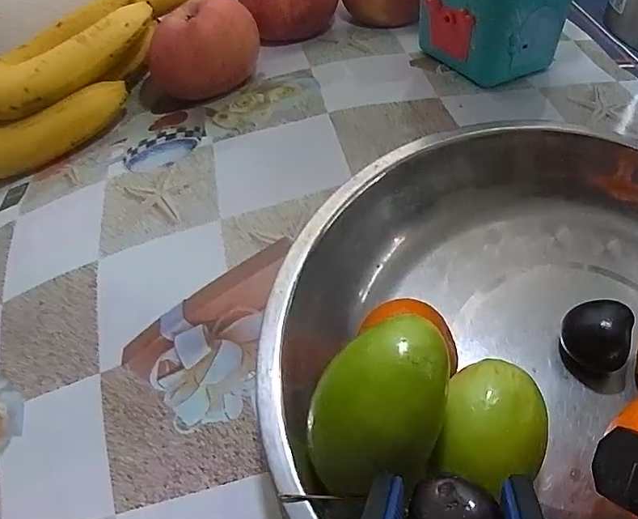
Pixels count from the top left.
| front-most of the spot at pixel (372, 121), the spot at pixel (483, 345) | The spot at pixel (483, 345). |
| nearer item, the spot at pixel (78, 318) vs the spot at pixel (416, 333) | The spot at pixel (416, 333). |
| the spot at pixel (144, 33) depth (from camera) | 30.6 centimetres. |
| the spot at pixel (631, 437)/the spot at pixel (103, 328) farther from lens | The spot at pixel (103, 328). |
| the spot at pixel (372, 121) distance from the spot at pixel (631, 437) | 21.9 centimetres. |
